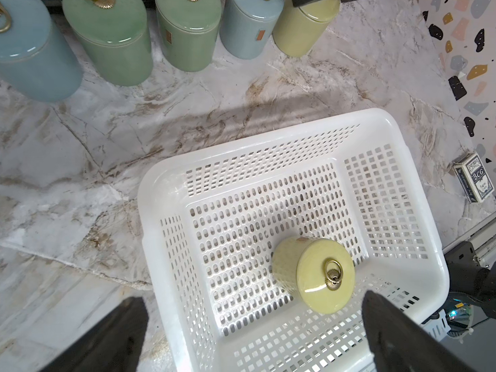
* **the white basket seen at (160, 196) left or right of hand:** left
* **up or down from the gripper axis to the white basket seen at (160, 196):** down
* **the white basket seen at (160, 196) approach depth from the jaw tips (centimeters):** 12.9
